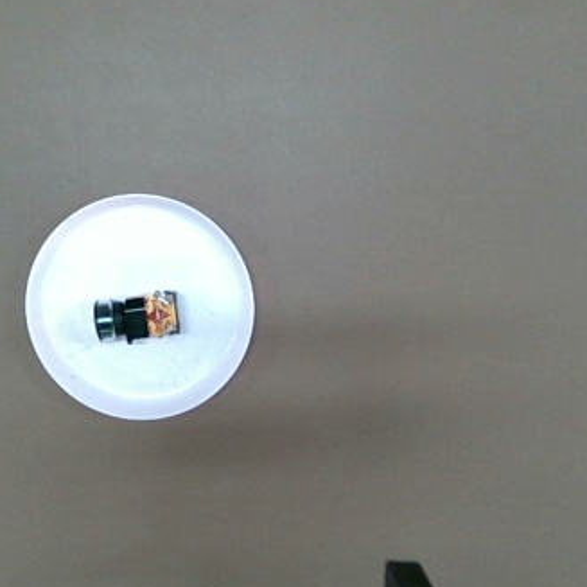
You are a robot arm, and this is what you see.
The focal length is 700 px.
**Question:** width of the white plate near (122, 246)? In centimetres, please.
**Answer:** around 18.5cm

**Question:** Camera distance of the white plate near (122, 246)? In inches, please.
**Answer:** around 22.5in

